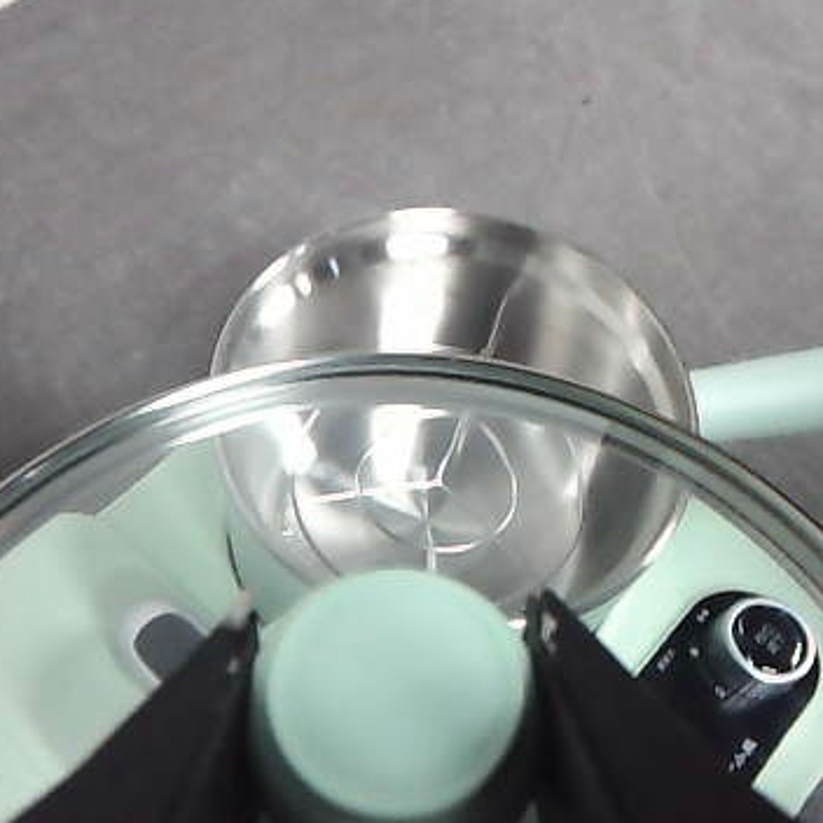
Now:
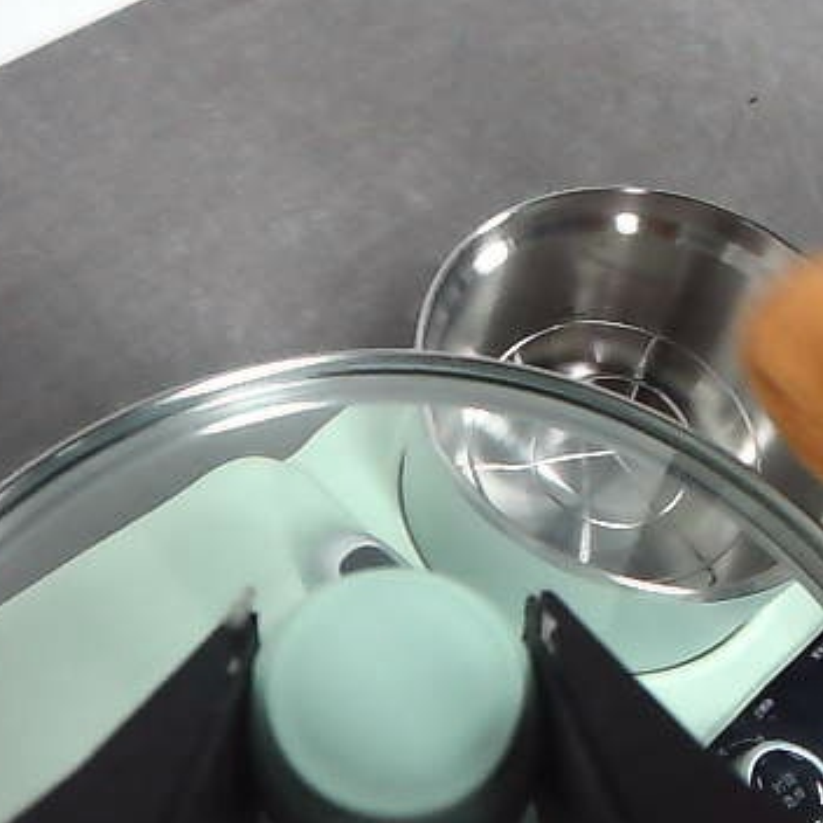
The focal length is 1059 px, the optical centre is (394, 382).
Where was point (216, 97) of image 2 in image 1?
[31, 132]
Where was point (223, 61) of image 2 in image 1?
[38, 95]
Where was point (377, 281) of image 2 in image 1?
[208, 315]
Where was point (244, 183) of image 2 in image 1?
[64, 222]
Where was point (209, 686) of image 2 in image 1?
on the gripper
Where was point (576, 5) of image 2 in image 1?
[405, 16]
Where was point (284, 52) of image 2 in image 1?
[103, 81]
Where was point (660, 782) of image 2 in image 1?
on the gripper
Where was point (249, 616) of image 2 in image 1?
on the gripper
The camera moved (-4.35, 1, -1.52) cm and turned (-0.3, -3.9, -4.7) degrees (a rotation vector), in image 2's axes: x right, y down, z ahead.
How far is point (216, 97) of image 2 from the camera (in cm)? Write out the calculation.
Same point in image 1: (31, 132)
Lens distortion: small
Corrected for the turn = (31, 132) rotated by (0.3, 3.9, 4.7) degrees = (131, 106)
Disparity in x = 131 − 216 = -85 px
Pixels from centre = 131 − 394 = -263 px
Depth = (focal length × move right − pixels from centre × move ahead) ÷ disparity = (1059 × (-4.35) − (-263) × (-1.52)) ÷ (-85) = (-4606.65 − 399.76) ÷ (-85) = -5006.41 ÷ (-85) = 58.9 cm
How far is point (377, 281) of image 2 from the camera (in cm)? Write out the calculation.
Same point in image 1: (208, 315)
Lens distortion: small
Corrected for the turn = (208, 315) rotated by (0.3, 3.9, 4.7) degrees = (288, 298)
Disparity in x = 288 − 377 = -89 px
Pixels from centre = 288 − 394 = -106 px
Depth = (focal length × move right − pixels from centre × move ahead) ÷ disparity = (1059 × (-4.35) − (-106) × (-1.52)) ÷ (-89) = (-4606.65 − 161.12) ÷ (-89) = -4767.77 ÷ (-89) = 53.6 cm
